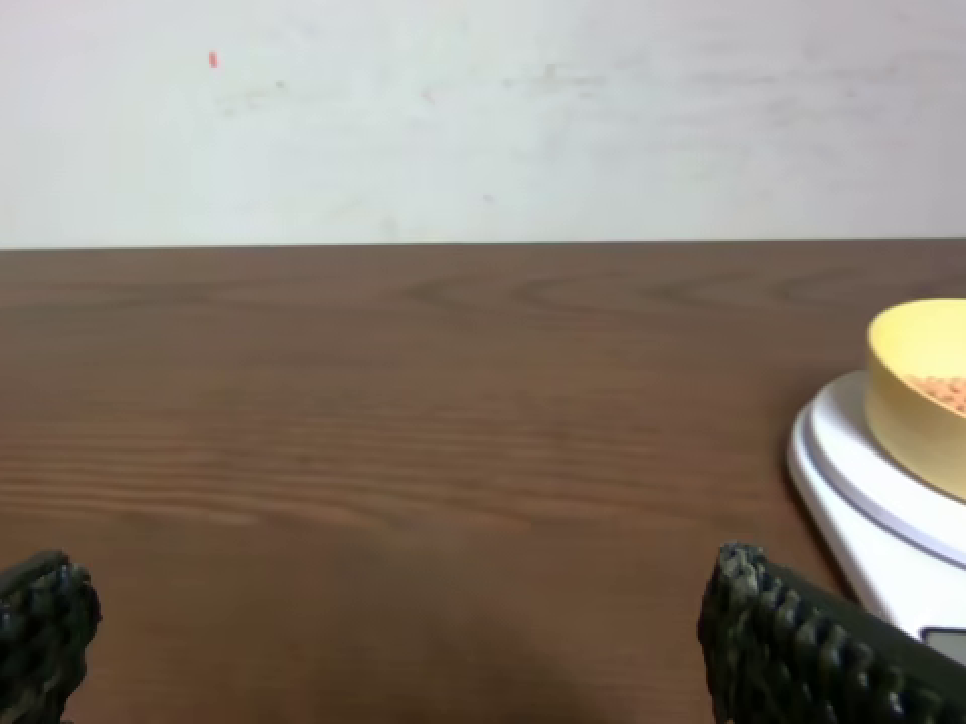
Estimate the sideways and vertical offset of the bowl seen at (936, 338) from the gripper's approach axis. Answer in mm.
In the tool frame, pointing the fingers straight at the bowl seen at (936, 338) calls for a shift of 265 millimetres right and 58 millimetres down.
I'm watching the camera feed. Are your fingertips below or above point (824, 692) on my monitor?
The fingertips appear above point (824, 692) in the 2D image.
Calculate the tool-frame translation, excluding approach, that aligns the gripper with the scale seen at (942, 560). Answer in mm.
The gripper should go 217 millimetres right and 113 millimetres down.
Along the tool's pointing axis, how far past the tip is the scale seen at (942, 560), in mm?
Looks like 129 millimetres.
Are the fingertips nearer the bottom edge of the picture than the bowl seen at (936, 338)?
Yes.
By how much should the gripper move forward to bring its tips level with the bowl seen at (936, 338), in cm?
Close to 22.4 centimetres.
